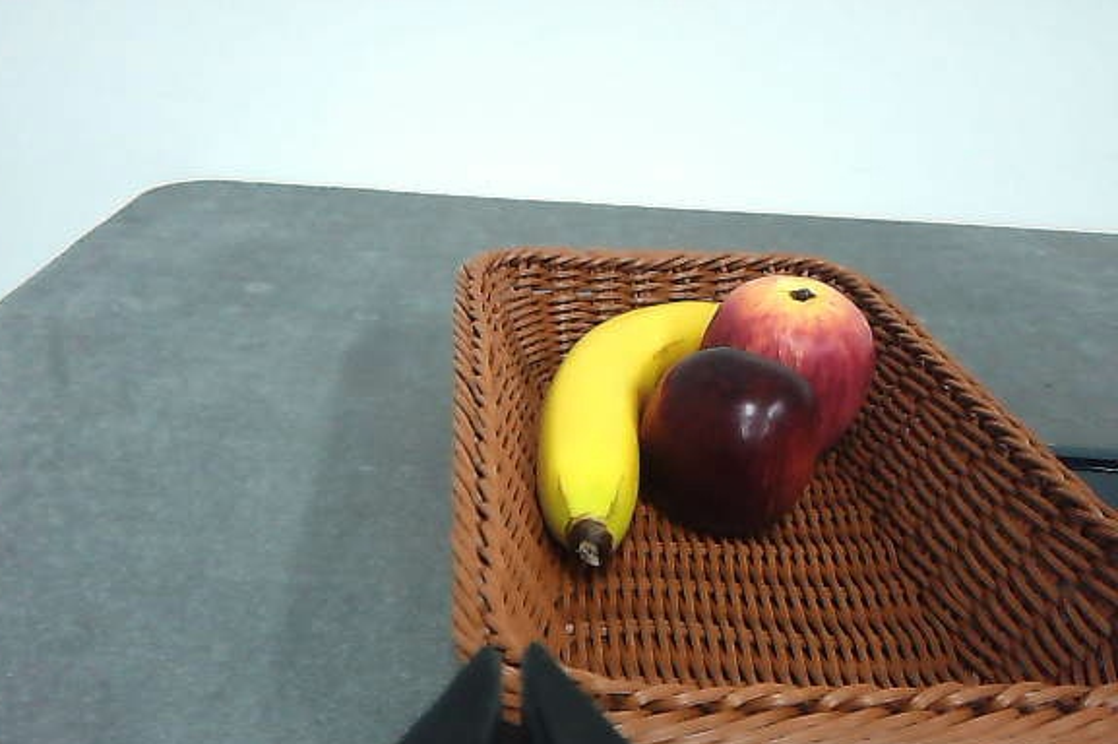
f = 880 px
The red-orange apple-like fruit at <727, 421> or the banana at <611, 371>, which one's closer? the red-orange apple-like fruit
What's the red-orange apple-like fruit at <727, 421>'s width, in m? 0.062 m
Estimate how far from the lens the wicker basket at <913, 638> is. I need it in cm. 28.8 cm
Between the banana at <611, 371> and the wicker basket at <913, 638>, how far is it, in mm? 143 mm
